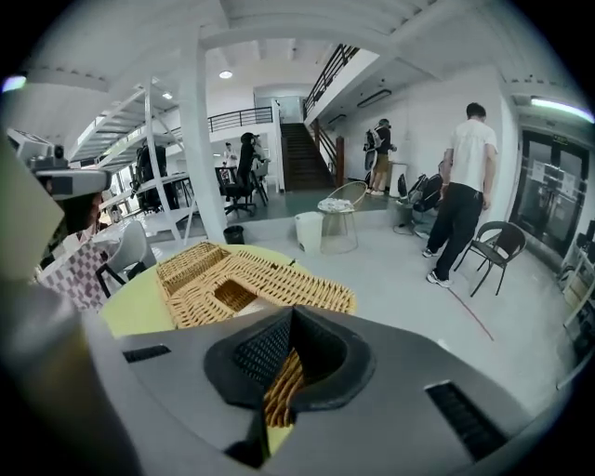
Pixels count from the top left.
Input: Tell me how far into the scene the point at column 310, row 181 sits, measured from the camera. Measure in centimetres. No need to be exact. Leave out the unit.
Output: 353
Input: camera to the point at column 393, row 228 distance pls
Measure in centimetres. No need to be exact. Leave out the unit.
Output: 196
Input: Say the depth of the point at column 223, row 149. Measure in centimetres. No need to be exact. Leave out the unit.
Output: 546
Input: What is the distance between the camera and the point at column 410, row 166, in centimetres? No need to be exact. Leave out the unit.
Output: 228
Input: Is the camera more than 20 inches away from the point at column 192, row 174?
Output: yes
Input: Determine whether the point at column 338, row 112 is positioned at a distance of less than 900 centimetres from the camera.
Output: yes
